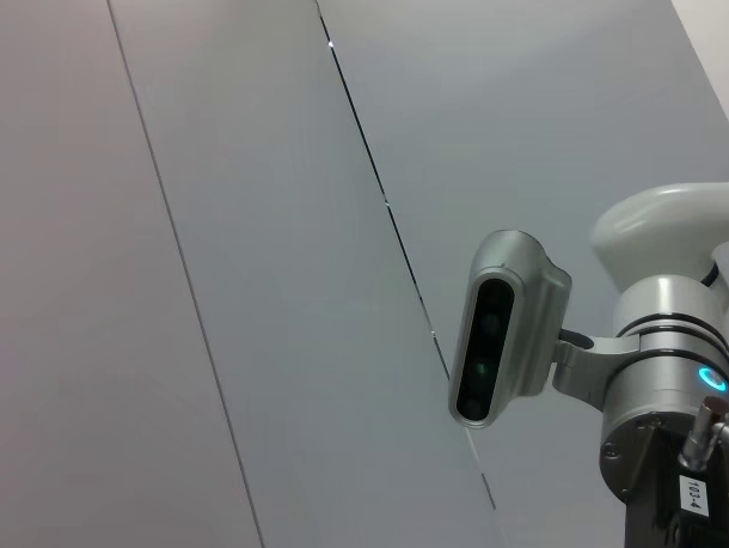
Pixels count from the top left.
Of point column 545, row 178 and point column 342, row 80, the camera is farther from point column 342, row 80.
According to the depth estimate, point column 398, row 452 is 0.81 m from the camera.
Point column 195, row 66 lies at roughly 0.80 m from the camera.
